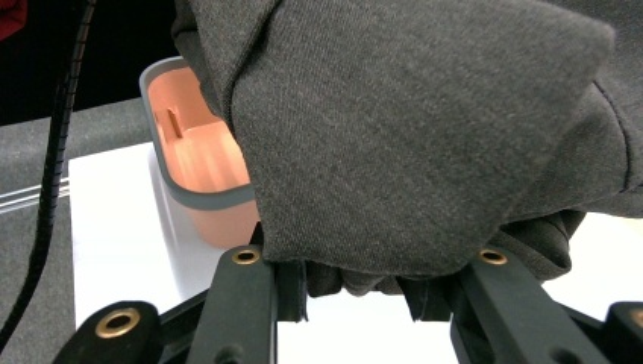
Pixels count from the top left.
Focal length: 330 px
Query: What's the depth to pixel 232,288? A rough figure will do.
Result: 63 mm
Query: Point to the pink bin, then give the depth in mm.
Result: 202,169, 352 mm
